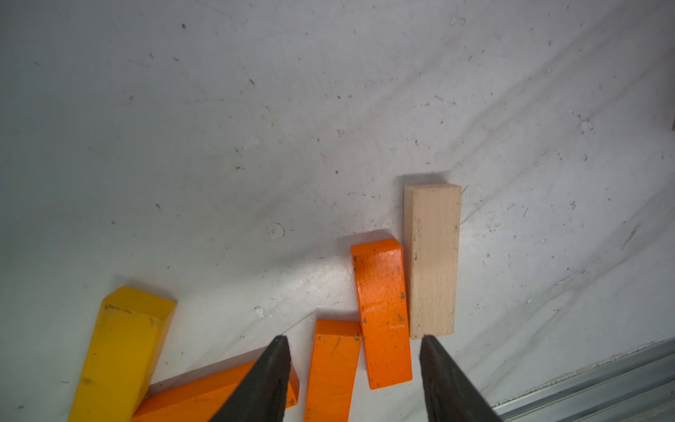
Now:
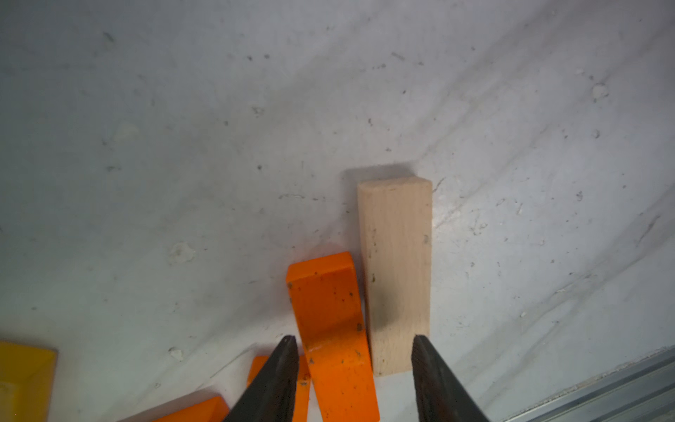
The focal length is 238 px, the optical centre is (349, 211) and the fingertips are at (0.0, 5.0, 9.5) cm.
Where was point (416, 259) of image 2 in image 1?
[448, 244]
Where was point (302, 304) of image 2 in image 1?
[362, 275]
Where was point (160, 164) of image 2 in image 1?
[271, 166]
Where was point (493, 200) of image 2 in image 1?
[505, 204]
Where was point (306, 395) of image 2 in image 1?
[357, 350]
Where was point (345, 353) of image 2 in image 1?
[390, 316]
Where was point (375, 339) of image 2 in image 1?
[413, 307]
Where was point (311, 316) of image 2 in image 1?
[367, 285]
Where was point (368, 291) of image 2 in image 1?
[411, 266]
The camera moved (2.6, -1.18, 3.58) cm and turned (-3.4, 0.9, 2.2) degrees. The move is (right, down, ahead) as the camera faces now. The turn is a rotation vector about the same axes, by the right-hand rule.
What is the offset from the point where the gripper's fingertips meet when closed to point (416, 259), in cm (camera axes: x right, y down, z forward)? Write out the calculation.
In image 1: (448, 244)
Lens distortion: small
Without the rotation = (448, 244) rotated by (3.4, -0.9, -2.2) degrees = (444, 226)
Shift in y = 226 - 259 = -33 px
Pixels from centre = 226 - 211 = 15 px
Depth = (focal length * move down - pixels from centre * move ahead) / shift = (238 * (-1.18) - 15 * 3.58) / (-33) = (-280.84 - 53.7) / (-33) = -334.54 / (-33) = 10.1 cm
Right of the camera ~ 2.9 cm
Down from the camera ~ 1.9 cm
From the fingertips = (right, down, depth) - fingertips = (2.9, 1.9, 10.1) - (0.0, 5.0, 9.5) = (2.9, -3.1, 0.6) cm
If I closed now, would that point be between the fingertips? no
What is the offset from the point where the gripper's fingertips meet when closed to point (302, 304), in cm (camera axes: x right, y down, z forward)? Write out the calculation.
In image 1: (362, 275)
Lens distortion: small
Without the rotation = (362, 275) rotated by (3.4, -0.9, -2.2) degrees = (360, 260)
Shift in x = 360 - 302 = 58 px
Pixels from centre = 360 - 349 = 11 px
Depth = (focal length * move right - pixels from centre * move ahead) / shift = (238 * 2.6 - 11 * 3.58) / 58 = (618.8 - 39.38) / 58 = 579.42 / 58 = 10.0 cm
Right of the camera ~ -2.0 cm
Down from the camera ~ 3.7 cm
From the fingertips = (right, down, depth) - fingertips = (-2.0, 3.7, 10.0) - (0.0, 5.0, 9.5) = (-2.0, -1.3, 0.5) cm
If I closed now, would that point be between the fingertips? maybe
